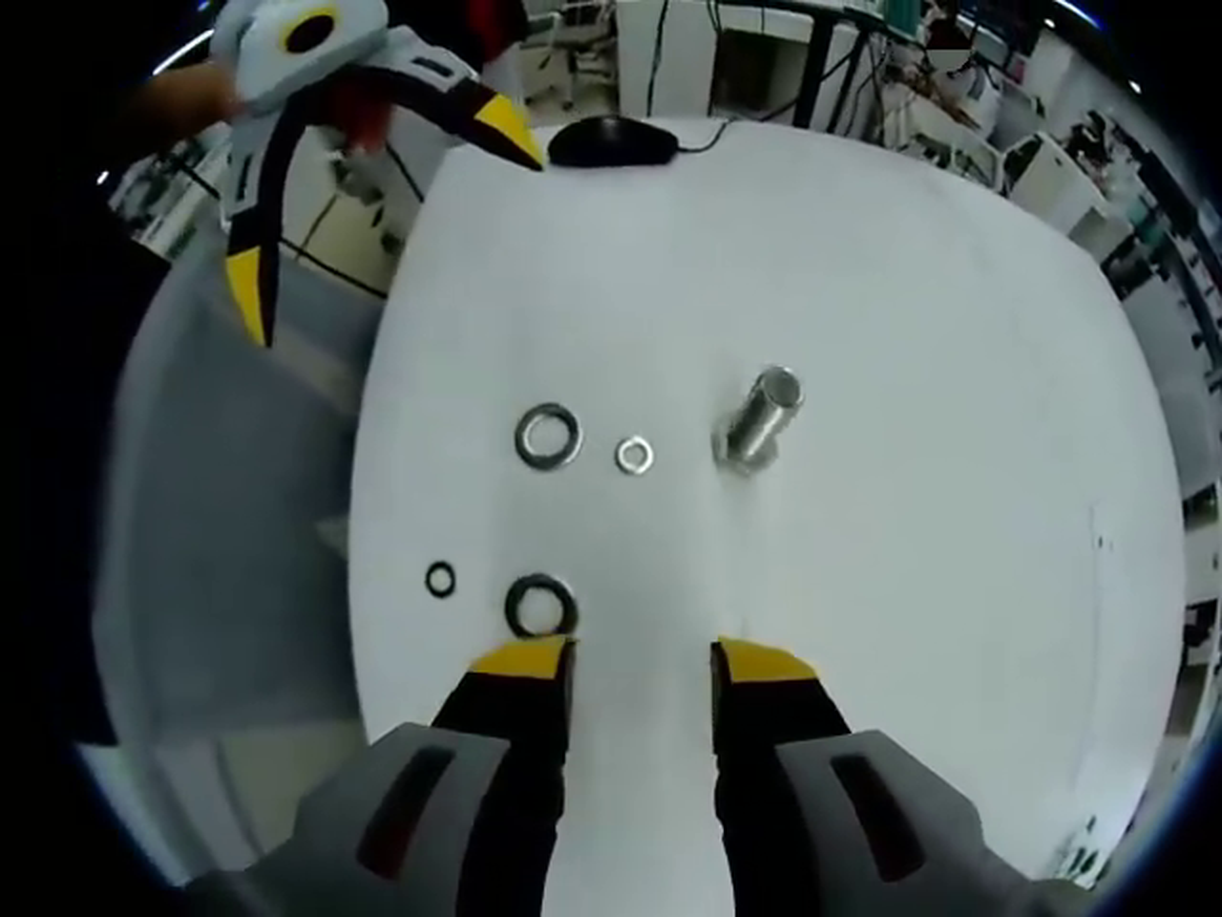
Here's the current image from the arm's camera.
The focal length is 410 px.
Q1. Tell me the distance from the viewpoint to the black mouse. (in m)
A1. 0.25m

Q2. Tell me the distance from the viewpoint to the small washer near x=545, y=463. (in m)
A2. 0.20m

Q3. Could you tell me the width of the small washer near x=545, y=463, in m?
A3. 0.03m

